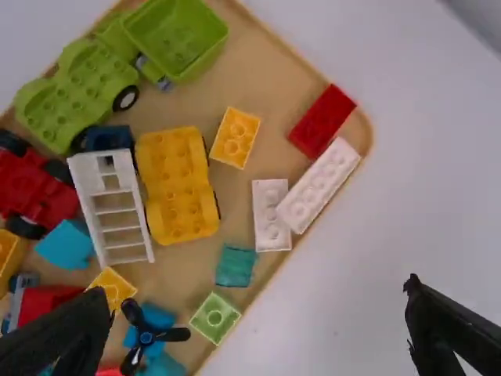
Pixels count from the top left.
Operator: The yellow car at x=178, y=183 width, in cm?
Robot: 5.3 centimeters, roughly.
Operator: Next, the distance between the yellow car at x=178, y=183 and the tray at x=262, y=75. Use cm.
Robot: About 13.4 centimeters, straight-line.
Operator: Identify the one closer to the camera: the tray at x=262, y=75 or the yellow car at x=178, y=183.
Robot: The yellow car sits closer.
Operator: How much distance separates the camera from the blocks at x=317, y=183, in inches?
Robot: I'd say 11.0 inches.
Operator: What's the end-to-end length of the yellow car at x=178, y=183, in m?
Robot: Approximately 0.097 meters.
